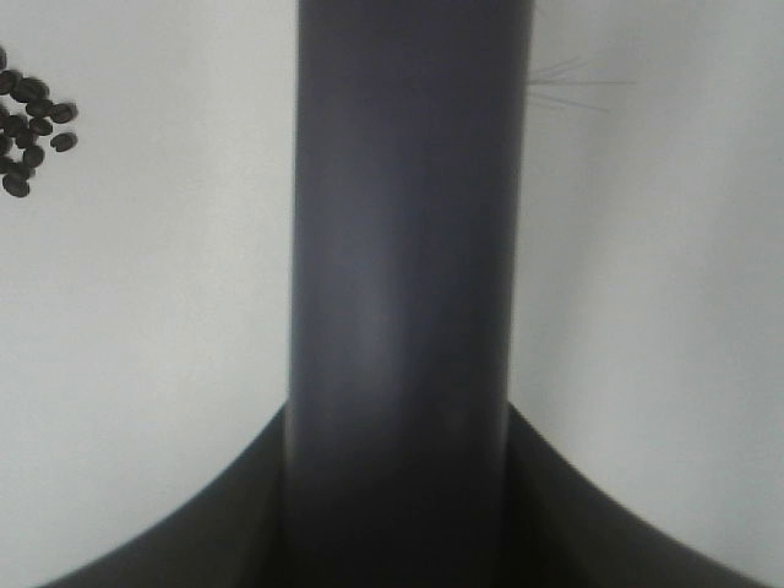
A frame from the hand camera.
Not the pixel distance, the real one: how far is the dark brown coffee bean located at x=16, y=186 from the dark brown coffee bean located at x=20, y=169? 8 mm
